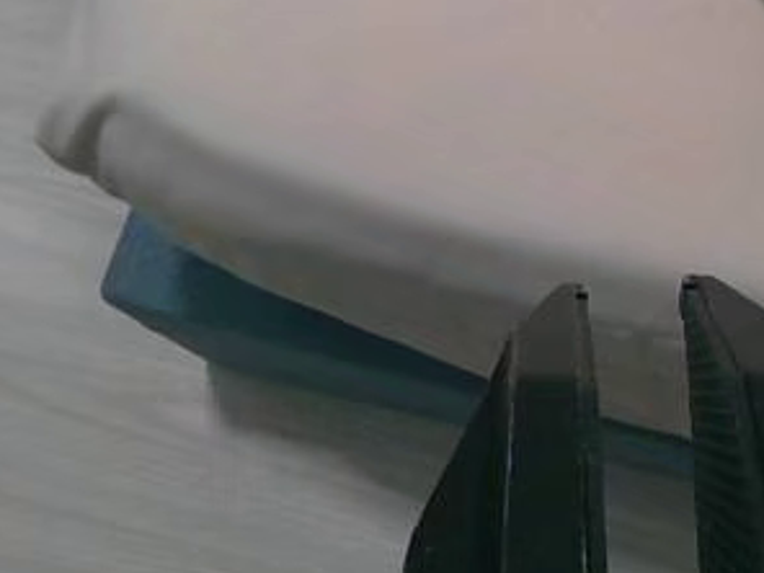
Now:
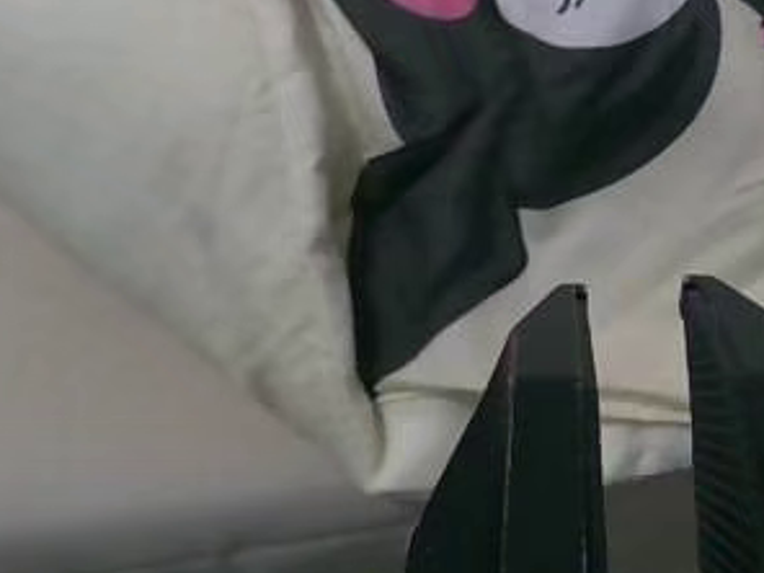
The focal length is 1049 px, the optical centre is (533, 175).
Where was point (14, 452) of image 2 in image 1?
[735, 212]
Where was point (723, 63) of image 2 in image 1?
out of view
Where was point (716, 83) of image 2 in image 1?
out of view
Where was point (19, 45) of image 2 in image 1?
out of view
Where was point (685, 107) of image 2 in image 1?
out of view
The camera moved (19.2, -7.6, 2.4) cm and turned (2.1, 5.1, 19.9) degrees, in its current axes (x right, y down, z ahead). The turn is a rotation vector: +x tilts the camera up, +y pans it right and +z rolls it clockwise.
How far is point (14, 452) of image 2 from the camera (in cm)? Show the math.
Match in image 1: (735, 212)
Lens distortion: small
Corrected for the turn = (735, 212) rotated by (-2.1, -5.1, -19.9) degrees = (649, 195)
Disparity in x = 649 − 14 = 635 px
Pixels from centre = 649 − 533 = 116 px
Depth = (focal length × move right − pixels from centre × move ahead) ÷ disparity = (1049 × 19.2 − 116 × 2.4) ÷ 635 = (20140.8 − 278.4) ÷ 635 = 19862.4 ÷ 635 = 31.3 cm
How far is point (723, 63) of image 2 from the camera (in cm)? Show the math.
Match in image 1: out of view, so can't triangulate
Depth ≈ 28.2 cm
